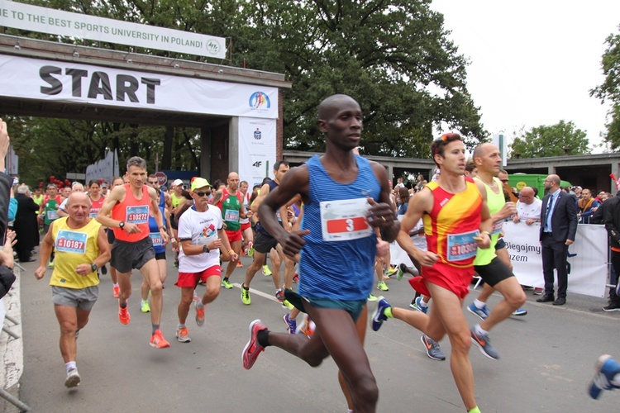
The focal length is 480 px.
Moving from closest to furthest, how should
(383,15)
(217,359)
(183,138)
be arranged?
(217,359) → (383,15) → (183,138)

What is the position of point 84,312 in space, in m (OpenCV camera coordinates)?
(-2.18, 1.03, 4.68)

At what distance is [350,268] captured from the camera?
2.97m

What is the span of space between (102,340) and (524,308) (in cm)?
607

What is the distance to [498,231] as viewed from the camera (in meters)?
5.35

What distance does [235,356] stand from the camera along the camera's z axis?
202 inches

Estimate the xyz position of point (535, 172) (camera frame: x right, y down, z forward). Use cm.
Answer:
(1453, -221, 3120)

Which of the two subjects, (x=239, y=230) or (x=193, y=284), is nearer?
(x=193, y=284)

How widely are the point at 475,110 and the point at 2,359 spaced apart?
110 feet

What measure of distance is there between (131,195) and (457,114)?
30226 mm

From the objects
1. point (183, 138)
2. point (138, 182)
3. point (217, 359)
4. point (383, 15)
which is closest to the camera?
point (217, 359)

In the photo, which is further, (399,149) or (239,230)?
(399,149)

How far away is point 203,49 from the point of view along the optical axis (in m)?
24.1

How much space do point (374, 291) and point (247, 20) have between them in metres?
29.7

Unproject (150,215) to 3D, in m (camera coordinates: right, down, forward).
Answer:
(-2.27, 0.14, 6.90)

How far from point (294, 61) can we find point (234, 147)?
1361cm

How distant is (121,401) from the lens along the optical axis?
406 cm

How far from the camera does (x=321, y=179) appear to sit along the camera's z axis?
3006mm

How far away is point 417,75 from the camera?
111ft

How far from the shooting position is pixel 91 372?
477cm

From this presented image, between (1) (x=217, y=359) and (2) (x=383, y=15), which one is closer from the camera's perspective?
(1) (x=217, y=359)

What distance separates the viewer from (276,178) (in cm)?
745

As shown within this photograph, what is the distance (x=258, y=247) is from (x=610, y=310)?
5.48 meters
